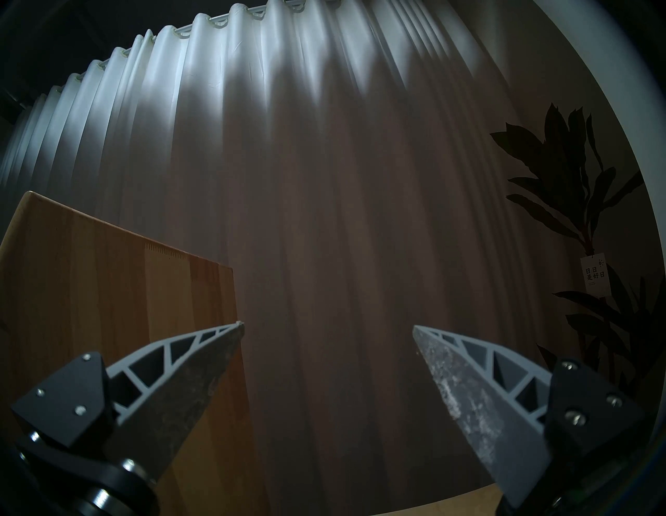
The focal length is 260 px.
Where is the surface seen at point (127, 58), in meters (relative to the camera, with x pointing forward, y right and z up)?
(1.073, -1.118, 1.096)

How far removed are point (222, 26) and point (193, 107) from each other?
67.0cm

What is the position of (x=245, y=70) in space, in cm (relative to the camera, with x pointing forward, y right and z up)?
(107.3, -38.9, 86.5)

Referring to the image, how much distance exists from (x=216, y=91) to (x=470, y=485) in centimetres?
191.2

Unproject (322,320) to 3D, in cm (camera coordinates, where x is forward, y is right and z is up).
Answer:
(82.8, -2.2, -21.3)

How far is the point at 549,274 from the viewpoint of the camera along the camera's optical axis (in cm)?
85.9

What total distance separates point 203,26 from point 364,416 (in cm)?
199.8

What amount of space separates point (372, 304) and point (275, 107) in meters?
0.888

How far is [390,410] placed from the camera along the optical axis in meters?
0.757

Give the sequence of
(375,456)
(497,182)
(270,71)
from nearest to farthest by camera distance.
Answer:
(375,456) < (497,182) < (270,71)

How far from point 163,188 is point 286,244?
22.97 inches

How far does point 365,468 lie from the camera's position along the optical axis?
726mm

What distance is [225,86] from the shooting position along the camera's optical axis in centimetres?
104.9

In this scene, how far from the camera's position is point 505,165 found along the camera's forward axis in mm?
931

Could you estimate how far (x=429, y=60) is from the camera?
3.368 feet

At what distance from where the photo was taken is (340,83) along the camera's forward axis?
102.0 cm

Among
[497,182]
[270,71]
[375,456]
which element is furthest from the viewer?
[270,71]

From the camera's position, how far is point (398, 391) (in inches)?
30.32

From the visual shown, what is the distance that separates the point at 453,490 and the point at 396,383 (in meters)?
0.455

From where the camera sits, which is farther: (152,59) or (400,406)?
(152,59)

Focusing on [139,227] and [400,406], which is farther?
[139,227]

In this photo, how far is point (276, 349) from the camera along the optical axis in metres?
0.822

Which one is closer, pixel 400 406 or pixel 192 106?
pixel 400 406
